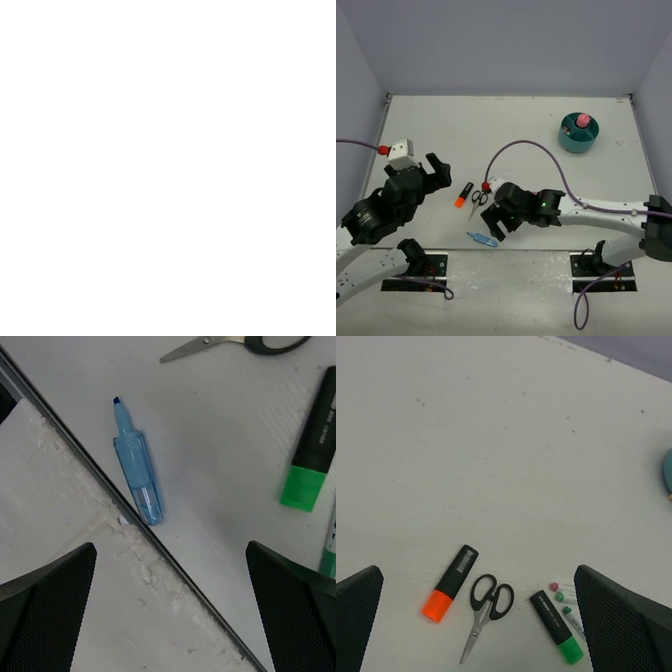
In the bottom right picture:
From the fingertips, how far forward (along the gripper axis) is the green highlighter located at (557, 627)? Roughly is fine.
About 0.12 meters.

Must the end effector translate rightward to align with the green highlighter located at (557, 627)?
Yes.

